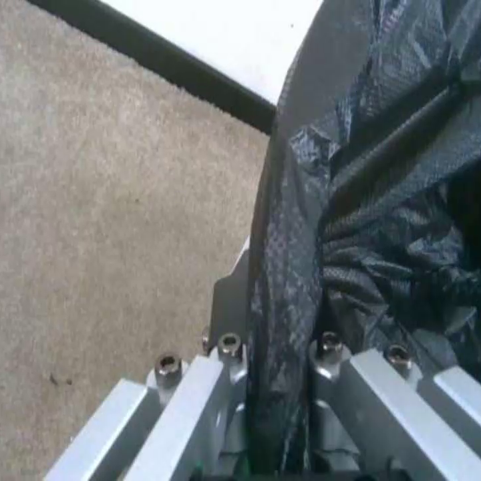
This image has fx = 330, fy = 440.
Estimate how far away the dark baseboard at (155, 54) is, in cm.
53.0
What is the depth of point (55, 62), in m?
0.494
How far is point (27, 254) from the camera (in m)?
0.402
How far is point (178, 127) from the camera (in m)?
0.556
